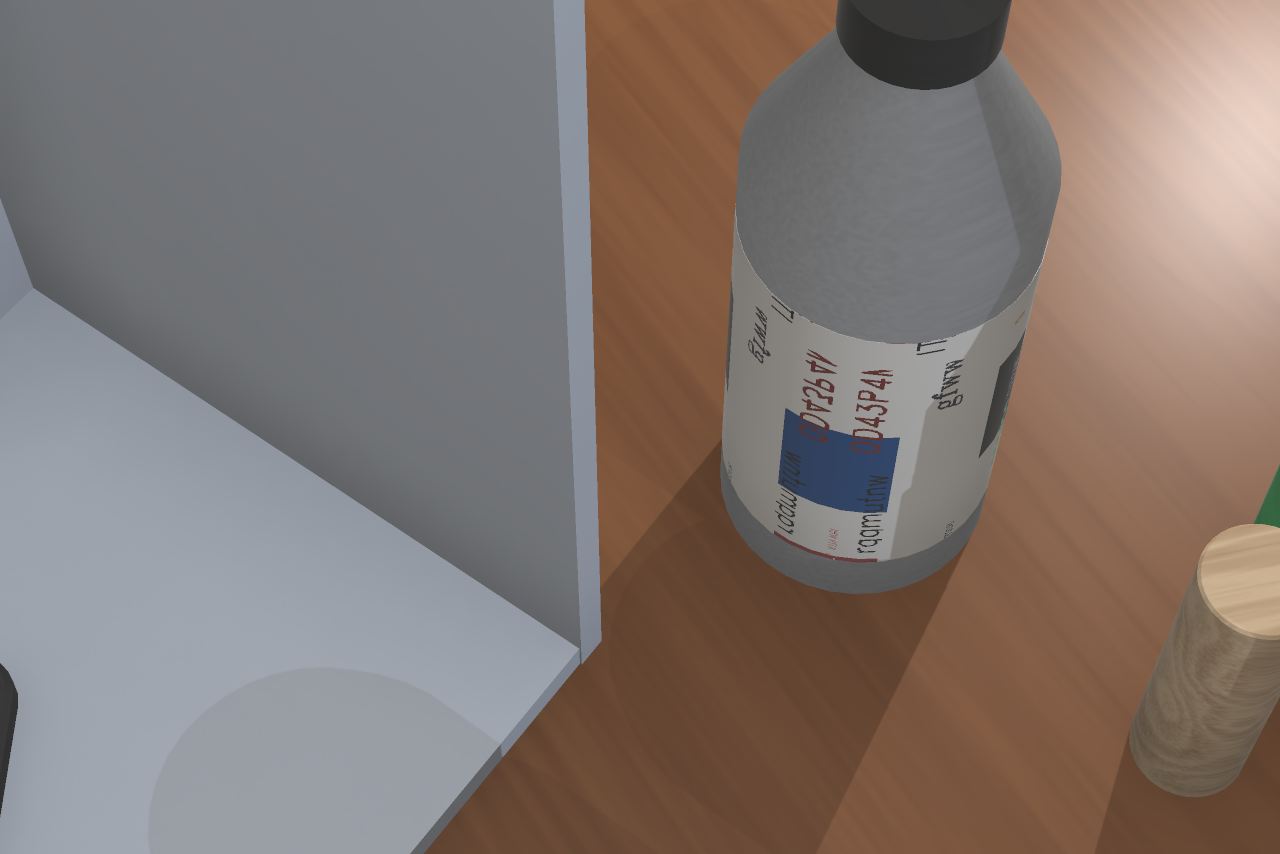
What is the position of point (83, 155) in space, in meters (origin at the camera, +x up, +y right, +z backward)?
(0.056, -0.116, -0.502)

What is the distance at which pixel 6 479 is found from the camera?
0.552 m

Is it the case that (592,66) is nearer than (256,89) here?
No

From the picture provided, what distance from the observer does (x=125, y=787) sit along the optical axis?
0.512 m

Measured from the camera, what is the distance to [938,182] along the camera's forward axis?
43.3cm

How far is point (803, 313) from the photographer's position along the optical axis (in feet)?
1.513

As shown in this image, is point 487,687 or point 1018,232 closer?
point 1018,232

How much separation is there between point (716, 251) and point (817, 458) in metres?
0.109

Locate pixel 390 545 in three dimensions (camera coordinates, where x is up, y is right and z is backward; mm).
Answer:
(-27, -56, -543)

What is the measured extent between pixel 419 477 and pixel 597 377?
0.074 meters

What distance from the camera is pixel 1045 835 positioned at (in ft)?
1.689

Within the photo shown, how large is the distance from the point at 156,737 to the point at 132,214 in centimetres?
11.2

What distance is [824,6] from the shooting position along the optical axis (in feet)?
2.091

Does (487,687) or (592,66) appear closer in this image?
(487,687)

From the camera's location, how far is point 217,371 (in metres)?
0.544

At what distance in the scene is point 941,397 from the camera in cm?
47.8

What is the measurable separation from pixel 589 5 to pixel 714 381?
12.2cm
